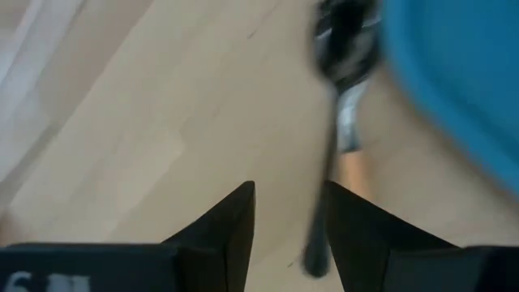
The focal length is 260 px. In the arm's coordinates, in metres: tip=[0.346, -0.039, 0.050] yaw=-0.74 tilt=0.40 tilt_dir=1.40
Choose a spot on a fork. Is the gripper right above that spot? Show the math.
Fork: at (350, 154)
Where the gripper would land: (298, 177)
Error right in the image ≈ 0.032 m
Error up in the image ≈ 0.016 m
Image right, in the arm's axes = (cos(yaw), sin(yaw)) = (cos(-0.74), sin(-0.74)) = (0.738, -0.674)
Image up, in the arm's axes = (-sin(yaw), cos(yaw)) = (0.674, 0.738)
Move = error right · image right + error up · image up = 0.032 · (0.738, -0.674) + 0.016 · (0.674, 0.738) = (0.034, -0.010) m
New position = tip + move = (0.346, -0.039) + (0.034, -0.010) = (0.380, -0.049) m
Length of the move = √(0.034² + (-0.010)²) = 0.035 m
Lined up (within 0.02 m)? 0.035 ≥ 0.02, so no
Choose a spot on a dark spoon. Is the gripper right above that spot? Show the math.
Dark spoon: at (340, 49)
Where the gripper would land: (298, 177)
Error right in the image ≈ 0.025 m
Error up in the image ≈ 0.076 m
Image right, in the arm's axes = (cos(yaw), sin(yaw)) = (cos(-0.74), sin(-0.74)) = (0.738, -0.674)
Image up, in the arm's axes = (-sin(yaw), cos(yaw)) = (0.674, 0.738)
Move = error right · image right + error up · image up = 0.025 · (0.738, -0.674) + 0.076 · (0.674, 0.738) = (0.070, 0.039) m
New position = tip + move = (0.346, -0.039) + (0.070, 0.039) = (0.416, 0.000) m
Length of the move = √(0.070² + 0.039²) = 0.080 m
Lined up (within 0.02 m)? 0.080 ≥ 0.02, so no
